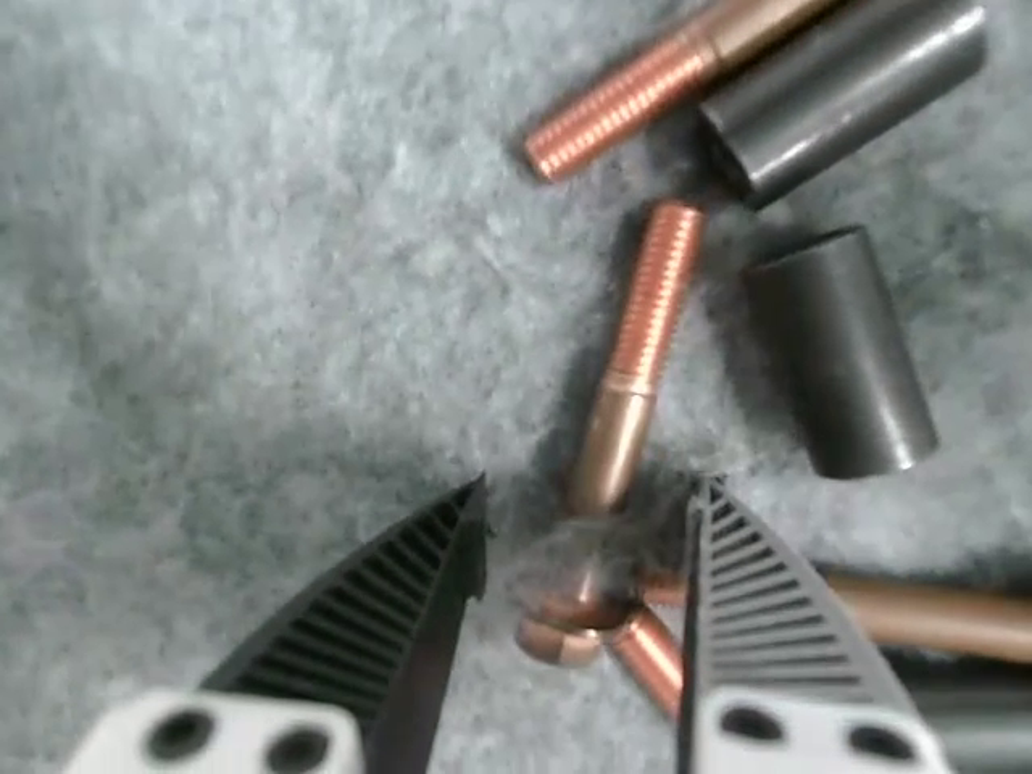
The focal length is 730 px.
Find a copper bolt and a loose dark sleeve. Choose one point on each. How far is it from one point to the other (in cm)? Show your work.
Copper bolt: at (620, 405), depth ~ 11.3 cm
Loose dark sleeve: at (837, 355), depth ~ 10.2 cm
Difference across the image ~ 3.0 cm
Depth difference = 11.3 - 10.2 = 1.1 cm
Straight-line distance = sqrt(difference across the image**2 + depth difference**2) = sqrt(3.0**2 + 1.1**2) = 3.2 cm
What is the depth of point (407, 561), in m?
0.108
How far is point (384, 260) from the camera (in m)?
0.119
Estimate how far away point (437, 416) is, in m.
0.124
